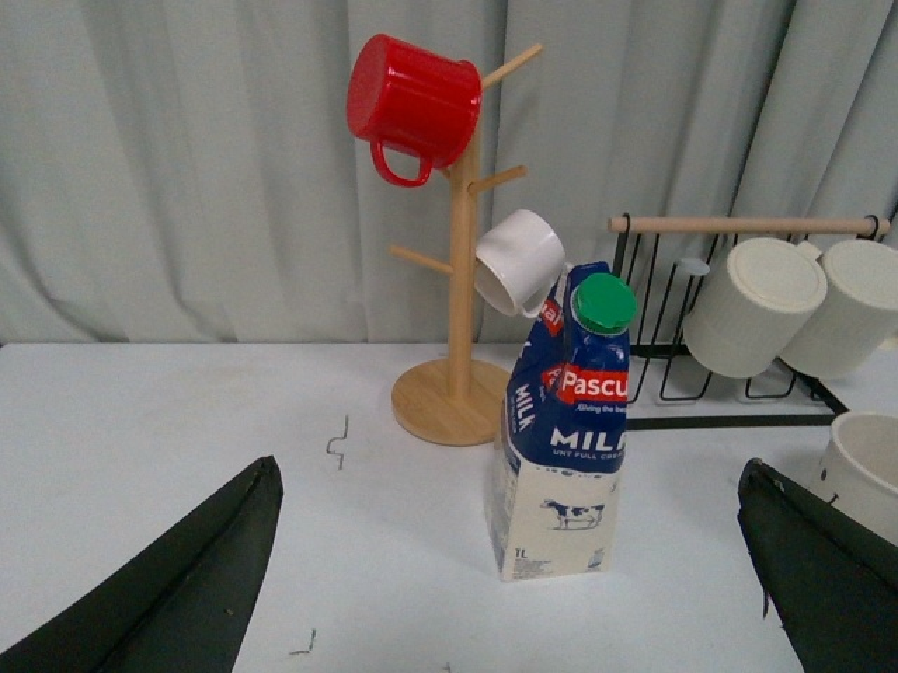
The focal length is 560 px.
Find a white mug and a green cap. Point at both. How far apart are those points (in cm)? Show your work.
White mug: at (519, 253), depth ≈ 45.7 cm
Green cap: at (604, 297), depth ≈ 27.8 cm
Gap in the image plane ≈ 5.5 cm
Depth gap = 45.7 - 27.8 = 17.9 cm
Total distance = √(gap in the image plane² + depth gap²) = √(5.5² + 17.9²) = 18.7 cm
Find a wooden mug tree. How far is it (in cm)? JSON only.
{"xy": [446, 400], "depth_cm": 51.7}
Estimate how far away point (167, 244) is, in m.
0.541
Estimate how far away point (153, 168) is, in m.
0.496
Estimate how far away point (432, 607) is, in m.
0.354
